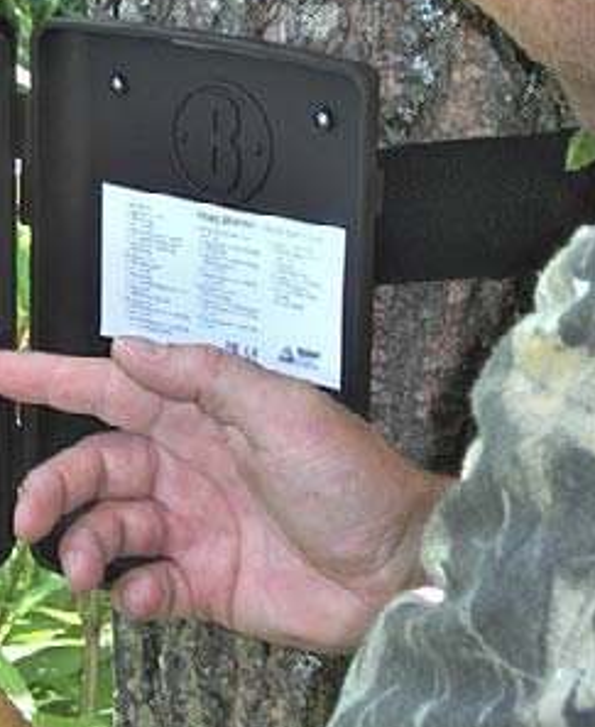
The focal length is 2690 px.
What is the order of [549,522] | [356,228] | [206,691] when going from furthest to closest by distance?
[206,691]
[356,228]
[549,522]

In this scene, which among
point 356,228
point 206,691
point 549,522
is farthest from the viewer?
point 206,691

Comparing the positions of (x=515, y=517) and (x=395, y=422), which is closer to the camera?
(x=515, y=517)

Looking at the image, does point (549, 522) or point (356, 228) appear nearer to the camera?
point (549, 522)

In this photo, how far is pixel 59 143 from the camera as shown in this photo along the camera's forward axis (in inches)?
81.3

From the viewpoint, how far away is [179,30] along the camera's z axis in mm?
1988

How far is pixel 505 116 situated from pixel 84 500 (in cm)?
45

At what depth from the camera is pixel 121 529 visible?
2087mm

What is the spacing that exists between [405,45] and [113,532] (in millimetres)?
445

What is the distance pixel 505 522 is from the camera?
125 centimetres

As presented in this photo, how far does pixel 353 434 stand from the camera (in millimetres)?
1974

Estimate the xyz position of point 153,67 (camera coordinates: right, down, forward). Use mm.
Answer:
(-109, -223, 2016)

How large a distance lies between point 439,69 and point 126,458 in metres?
0.39

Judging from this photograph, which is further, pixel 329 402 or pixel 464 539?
pixel 329 402

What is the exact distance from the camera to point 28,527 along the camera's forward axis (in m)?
2.01

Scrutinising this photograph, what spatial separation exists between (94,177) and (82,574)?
303mm

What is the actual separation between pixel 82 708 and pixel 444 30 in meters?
0.87

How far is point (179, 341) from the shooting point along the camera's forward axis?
204 centimetres

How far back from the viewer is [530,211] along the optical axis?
207 centimetres

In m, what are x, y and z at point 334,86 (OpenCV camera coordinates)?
(0.03, -0.20, 1.94)

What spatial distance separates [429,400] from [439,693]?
0.96 m

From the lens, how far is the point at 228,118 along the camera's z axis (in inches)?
78.7

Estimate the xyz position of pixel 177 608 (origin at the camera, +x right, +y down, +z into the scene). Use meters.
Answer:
(-0.09, 0.19, 2.10)
